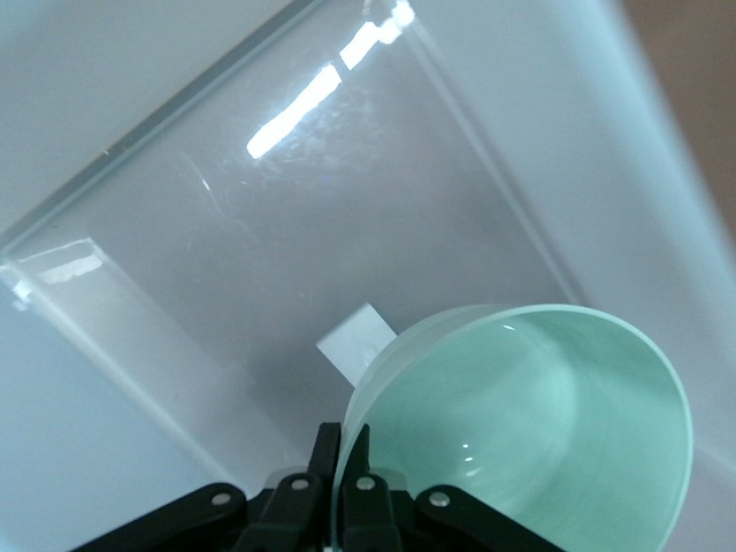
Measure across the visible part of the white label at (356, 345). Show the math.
True span ≈ 3.4 cm
Endpoints: (334, 366), (383, 321)
Span in pixels = √((383 - 334)² + (366 - 321)²) = 67 px
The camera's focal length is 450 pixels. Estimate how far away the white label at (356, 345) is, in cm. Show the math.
Distance from the camera = focal length · true span / span in pixels = 450 · 3.4 / 67 = 22.8 cm
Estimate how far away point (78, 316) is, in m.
0.209
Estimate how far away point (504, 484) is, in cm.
18.9
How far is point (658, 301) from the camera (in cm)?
23.2
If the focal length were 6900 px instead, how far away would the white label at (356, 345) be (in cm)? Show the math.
Distance from the camera = focal length · true span / span in pixels = 6900 · 3.4 / 67 = 350.1 cm
